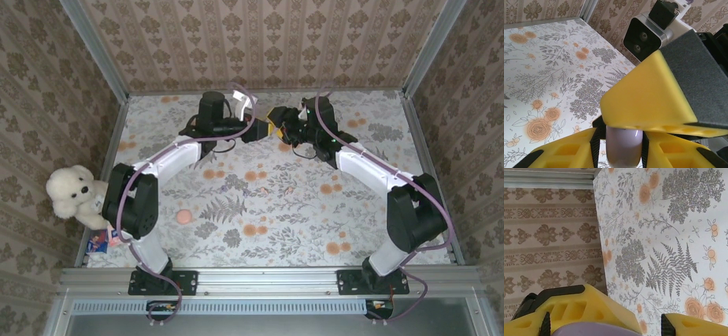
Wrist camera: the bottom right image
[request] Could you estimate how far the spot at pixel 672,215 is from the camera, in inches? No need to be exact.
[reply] 16 in
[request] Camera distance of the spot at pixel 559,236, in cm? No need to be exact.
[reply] 74 cm
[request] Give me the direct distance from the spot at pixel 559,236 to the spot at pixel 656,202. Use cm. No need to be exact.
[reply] 40 cm
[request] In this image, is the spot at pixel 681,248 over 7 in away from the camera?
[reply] Yes
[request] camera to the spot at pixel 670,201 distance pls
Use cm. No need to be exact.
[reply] 40 cm
